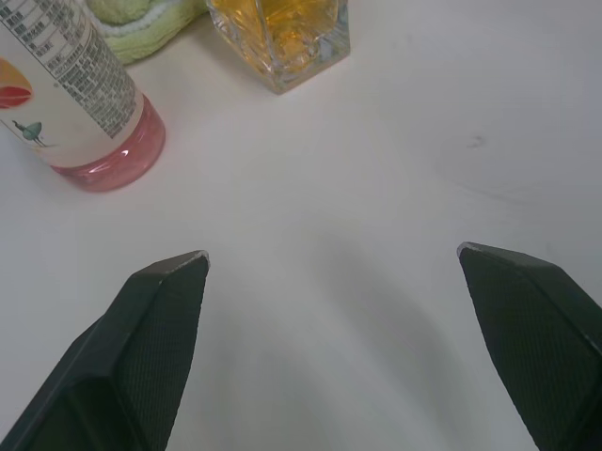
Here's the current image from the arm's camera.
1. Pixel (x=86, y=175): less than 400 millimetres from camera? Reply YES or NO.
YES.
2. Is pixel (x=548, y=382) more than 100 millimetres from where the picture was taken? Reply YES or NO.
NO.
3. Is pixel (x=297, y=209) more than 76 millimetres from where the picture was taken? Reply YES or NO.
YES.
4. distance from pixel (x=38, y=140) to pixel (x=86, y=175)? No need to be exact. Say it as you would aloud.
Twenty-eight millimetres.
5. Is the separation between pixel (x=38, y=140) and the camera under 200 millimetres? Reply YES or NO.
YES.
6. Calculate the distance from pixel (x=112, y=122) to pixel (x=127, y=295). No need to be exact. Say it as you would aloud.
One hundred thirty-one millimetres.
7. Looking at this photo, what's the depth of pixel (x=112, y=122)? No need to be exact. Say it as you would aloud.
One hundred seventy-one millimetres.
